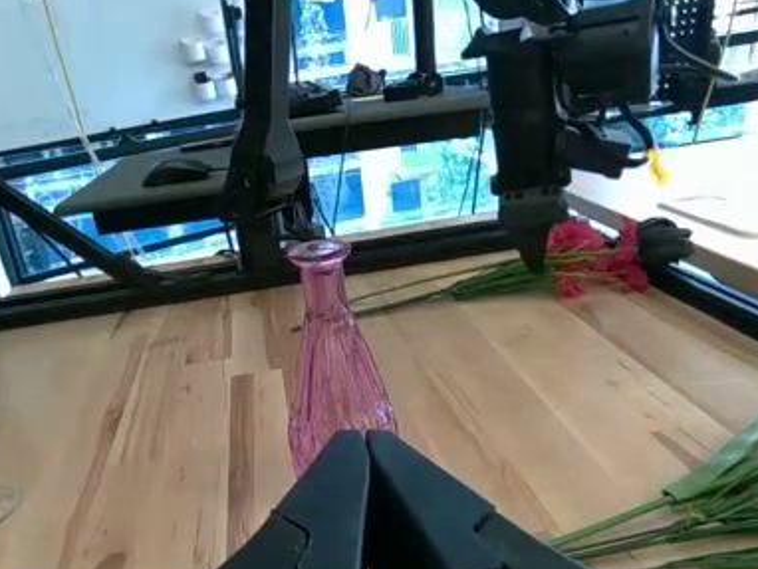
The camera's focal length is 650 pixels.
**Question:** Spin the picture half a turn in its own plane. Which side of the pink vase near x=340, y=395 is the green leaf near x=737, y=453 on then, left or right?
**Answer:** Left.

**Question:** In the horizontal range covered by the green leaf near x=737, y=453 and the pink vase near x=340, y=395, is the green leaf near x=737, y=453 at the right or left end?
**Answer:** Right.

